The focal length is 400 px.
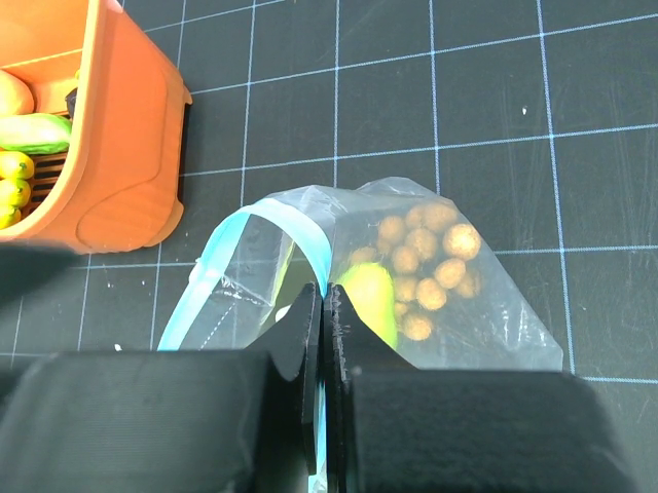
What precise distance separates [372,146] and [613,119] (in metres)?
0.220

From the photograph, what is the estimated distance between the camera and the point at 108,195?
357 mm

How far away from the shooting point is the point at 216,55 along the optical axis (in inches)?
19.69

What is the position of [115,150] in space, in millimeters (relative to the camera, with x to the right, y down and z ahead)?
(-190, -85, 354)

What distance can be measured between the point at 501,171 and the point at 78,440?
40.2 cm

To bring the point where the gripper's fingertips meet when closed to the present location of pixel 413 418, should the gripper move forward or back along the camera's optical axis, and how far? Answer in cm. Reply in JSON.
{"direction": "back", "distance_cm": 11.5}

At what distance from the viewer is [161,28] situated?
535 mm

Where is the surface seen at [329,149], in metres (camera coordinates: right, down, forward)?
(-0.001, -0.104, 0.432)

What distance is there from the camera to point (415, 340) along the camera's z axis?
0.353 meters

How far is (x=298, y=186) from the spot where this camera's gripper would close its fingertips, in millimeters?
299

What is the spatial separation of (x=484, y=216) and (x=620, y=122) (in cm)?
14.4

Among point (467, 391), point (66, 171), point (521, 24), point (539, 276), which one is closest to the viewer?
point (467, 391)

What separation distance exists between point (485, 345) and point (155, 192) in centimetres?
35.3

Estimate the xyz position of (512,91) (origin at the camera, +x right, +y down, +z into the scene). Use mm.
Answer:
(178, -150, 390)

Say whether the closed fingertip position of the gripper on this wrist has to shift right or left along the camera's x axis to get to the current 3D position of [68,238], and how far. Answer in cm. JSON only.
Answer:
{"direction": "left", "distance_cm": 23.1}

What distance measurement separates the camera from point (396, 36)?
436 millimetres

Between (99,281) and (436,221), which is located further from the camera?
(99,281)

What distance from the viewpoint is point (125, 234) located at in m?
0.409

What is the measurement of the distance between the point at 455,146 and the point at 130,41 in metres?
0.324

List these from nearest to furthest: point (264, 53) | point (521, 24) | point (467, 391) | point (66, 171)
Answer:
point (467, 391), point (66, 171), point (521, 24), point (264, 53)

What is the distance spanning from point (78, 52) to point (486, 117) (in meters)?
0.494

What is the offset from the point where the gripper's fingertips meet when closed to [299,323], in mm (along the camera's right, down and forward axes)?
(-5, 2, -47)

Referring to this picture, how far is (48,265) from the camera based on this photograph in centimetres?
17.9

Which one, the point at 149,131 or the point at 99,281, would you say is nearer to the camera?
the point at 149,131

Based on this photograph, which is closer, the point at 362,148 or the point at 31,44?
the point at 362,148

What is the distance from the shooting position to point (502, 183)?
376mm

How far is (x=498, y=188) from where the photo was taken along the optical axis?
376 millimetres
